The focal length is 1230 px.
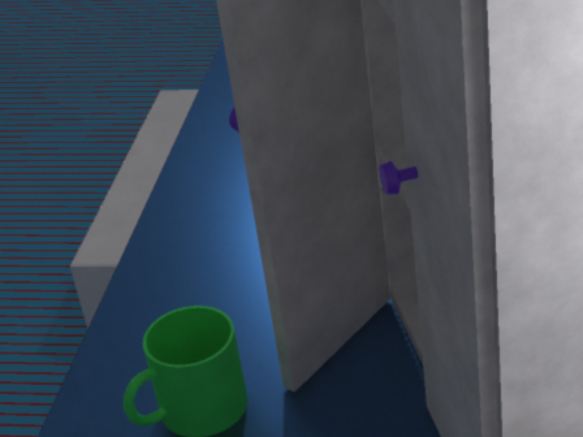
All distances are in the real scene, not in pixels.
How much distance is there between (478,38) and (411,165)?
0.236m

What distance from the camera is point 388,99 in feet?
3.784

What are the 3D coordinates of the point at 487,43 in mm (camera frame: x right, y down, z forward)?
(123, -110, 760)

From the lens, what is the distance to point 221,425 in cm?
117.6

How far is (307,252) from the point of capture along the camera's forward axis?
115.1 centimetres

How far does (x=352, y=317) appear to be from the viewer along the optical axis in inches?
49.18

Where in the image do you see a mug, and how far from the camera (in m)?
(194, 386), 1.139 m

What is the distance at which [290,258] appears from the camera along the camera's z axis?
113.1 centimetres

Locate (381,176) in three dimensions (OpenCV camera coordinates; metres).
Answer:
(0.072, -0.034, 0.973)

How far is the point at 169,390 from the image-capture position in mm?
1149

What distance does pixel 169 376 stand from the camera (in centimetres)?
113.6

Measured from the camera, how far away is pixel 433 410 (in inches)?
44.70
